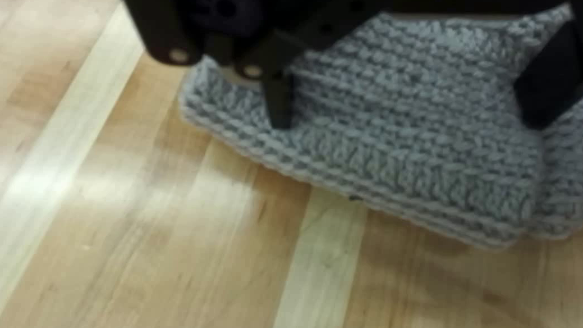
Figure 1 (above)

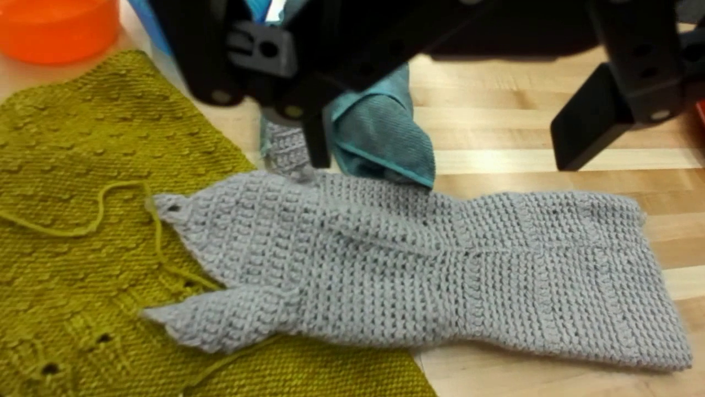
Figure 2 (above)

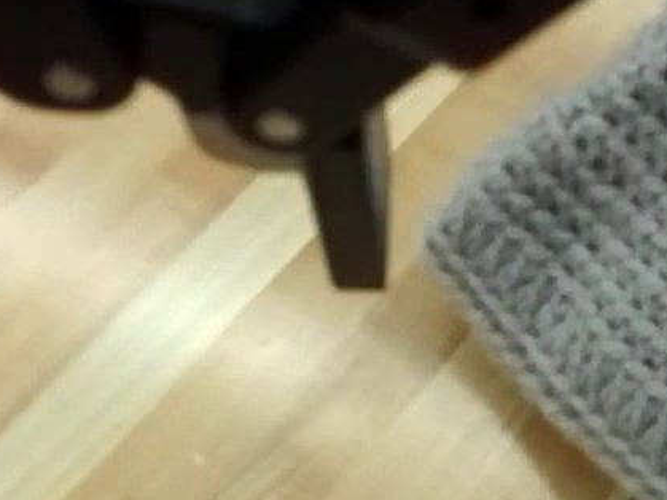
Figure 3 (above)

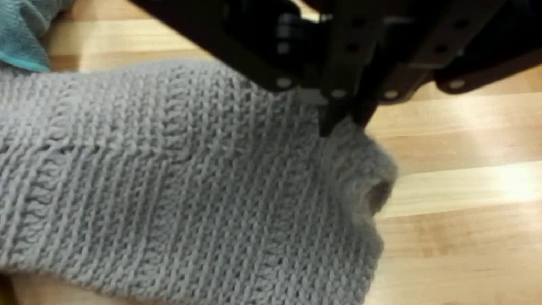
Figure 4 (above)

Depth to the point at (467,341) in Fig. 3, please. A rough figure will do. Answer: It's 25 cm away.
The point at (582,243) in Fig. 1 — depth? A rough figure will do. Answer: Depth: 15 cm.
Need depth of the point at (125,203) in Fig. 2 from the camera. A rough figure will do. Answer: I'd say 22 cm.
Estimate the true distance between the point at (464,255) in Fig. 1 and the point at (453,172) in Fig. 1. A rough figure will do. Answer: Estimated: 4 cm.
